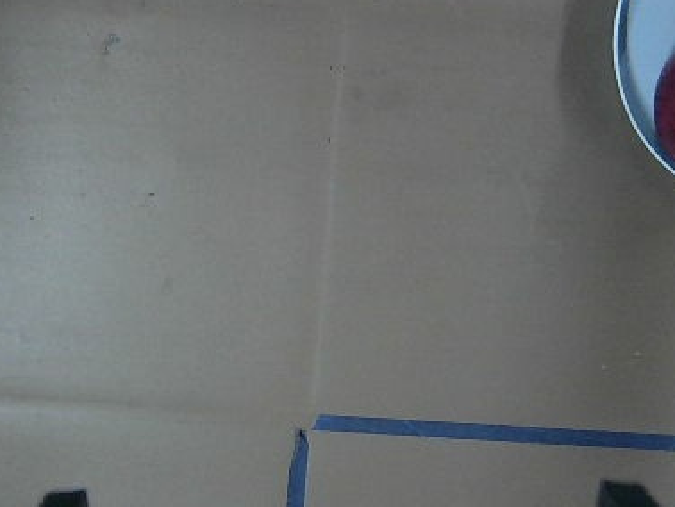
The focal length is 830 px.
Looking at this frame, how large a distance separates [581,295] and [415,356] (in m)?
0.10

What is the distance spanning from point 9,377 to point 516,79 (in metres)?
0.33

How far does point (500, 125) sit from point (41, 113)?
244mm

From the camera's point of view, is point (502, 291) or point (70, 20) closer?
point (70, 20)

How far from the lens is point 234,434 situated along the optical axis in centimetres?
48.4

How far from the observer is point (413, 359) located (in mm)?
477

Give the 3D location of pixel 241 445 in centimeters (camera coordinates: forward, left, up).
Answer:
(48.6, 5.6, -11.2)

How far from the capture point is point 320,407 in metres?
0.48

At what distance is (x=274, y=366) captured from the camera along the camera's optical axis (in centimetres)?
47.3

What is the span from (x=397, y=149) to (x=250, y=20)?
0.10m

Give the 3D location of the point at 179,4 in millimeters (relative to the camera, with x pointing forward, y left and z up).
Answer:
(414, 81, 128)

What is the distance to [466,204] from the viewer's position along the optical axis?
0.45m

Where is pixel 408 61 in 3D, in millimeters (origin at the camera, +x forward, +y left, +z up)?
(430, -37, 101)

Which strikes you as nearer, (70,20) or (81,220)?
(70,20)

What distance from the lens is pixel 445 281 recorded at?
0.47 meters

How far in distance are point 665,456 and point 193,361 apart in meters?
0.28

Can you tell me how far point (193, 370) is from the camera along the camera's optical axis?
471 mm

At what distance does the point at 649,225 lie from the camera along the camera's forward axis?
464 millimetres

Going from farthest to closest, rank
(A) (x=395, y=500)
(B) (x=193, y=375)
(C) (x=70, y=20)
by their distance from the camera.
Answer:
(A) (x=395, y=500) → (B) (x=193, y=375) → (C) (x=70, y=20)

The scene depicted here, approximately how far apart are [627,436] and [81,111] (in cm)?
36.1

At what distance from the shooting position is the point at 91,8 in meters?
0.41

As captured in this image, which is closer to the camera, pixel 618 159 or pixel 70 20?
pixel 70 20

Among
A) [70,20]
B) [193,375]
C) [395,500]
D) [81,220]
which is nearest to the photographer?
[70,20]
